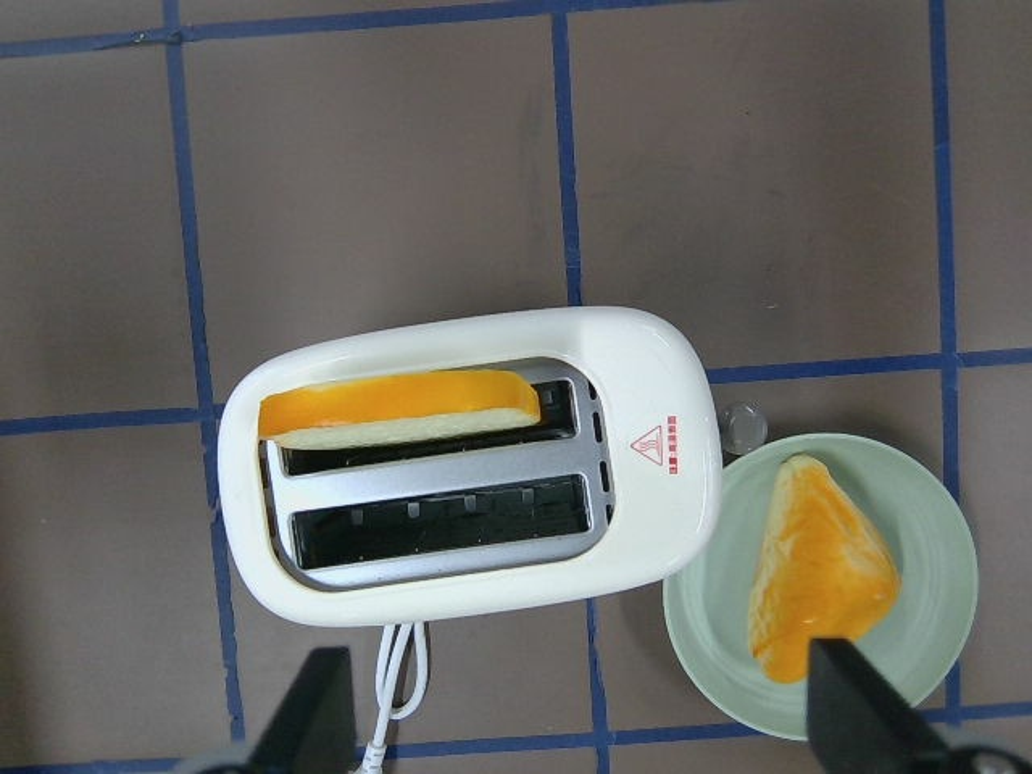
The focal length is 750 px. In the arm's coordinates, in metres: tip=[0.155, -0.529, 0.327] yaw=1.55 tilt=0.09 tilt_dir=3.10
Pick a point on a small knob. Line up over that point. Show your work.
Small knob: at (742, 426)
Going straight down, the gripper lands at: (549, 511)
Offset right in the image ~ 0.089 m
Offset up in the image ~ 0.037 m
Image right, in the arm's axes = (cos(yaw), sin(yaw)) = (cos(1.55), sin(1.55)) = (0.021, 1.000)
Image up, in the arm's axes = (-sin(yaw), cos(yaw)) = (-1.000, 0.021)
Move = offset right * image right + offset up * image up = 0.089 * (0.021, 1.000) + 0.037 * (-1.000, 0.021) = (-0.035, 0.090) m
Target = tip + move = (0.155, -0.529) + (-0.035, 0.090) = (0.120, -0.439) m
Length of the move = sqrt((-0.035)**2 + 0.090**2) = 0.097 m
Lined up already (within 0.02 m)? 0.097 >= 0.02, so no
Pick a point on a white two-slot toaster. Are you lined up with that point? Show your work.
White two-slot toaster: at (486, 557)
Going straight down, the gripper lands at: (549, 511)
Offset right in the image ~ -0.029 m
Offset up in the image ~ -0.017 m
Image right, in the arm's axes = (cos(yaw), sin(yaw)) = (cos(1.55), sin(1.55)) = (0.021, 1.000)
Image up, in the arm's axes = (-sin(yaw), cos(yaw)) = (-1.000, 0.021)
Move = offset right * image right + offset up * image up = -0.029 * (0.021, 1.000) + (-0.017) * (-1.000, 0.021) = (0.016, -0.029) m
Target = tip + move = (0.155, -0.529) + (0.016, -0.029) = (0.171, -0.558) m
Length of the move = sqrt(0.016**2 + (-0.029)**2) = 0.033 m
Lined up (within 0.02 m)? 0.033 >= 0.02, so no
